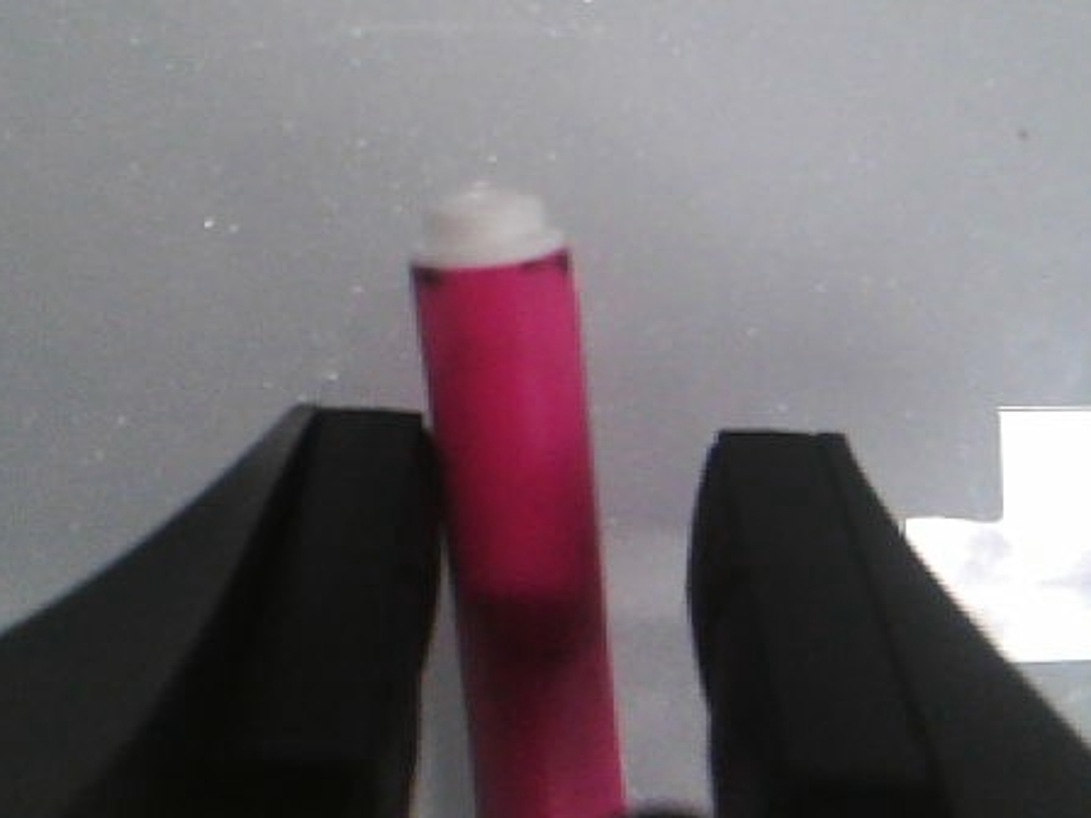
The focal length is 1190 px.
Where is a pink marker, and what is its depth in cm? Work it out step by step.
Position in the image: (490, 273)
Edges: (449, 540), (595, 522)
Apparent size = √((595 − 449)² + (540 − 522)²) = 147 px
Actual size ≈ 1.4 cm
Distance from the camera = focal length × actual size ÷ apparent size = 1190 × 1.4 ÷ 147 = 11.3 cm
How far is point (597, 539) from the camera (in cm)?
11.8
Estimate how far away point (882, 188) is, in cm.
12.6
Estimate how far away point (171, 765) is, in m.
0.07
